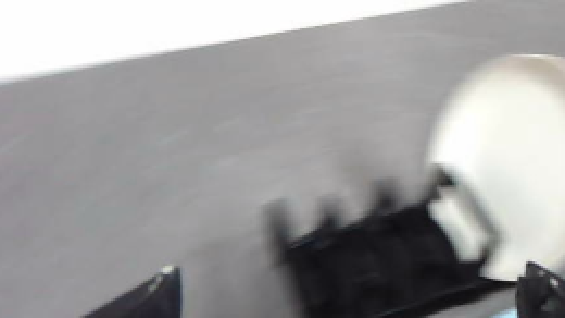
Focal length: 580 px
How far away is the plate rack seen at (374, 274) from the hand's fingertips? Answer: 40.7 centimetres
